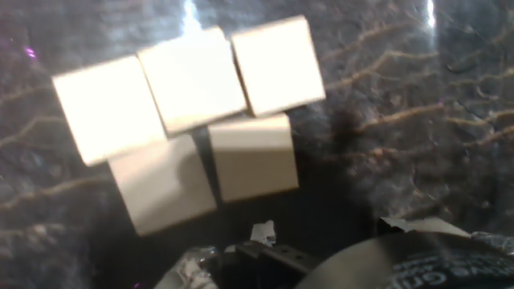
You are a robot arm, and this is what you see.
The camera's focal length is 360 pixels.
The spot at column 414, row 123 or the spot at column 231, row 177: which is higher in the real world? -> spot at column 231, row 177
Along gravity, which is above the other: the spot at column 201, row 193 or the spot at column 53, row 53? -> spot at column 201, row 193
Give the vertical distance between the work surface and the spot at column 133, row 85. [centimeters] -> 4.8
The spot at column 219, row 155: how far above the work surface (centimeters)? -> 4.8
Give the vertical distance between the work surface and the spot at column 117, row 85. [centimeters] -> 4.8
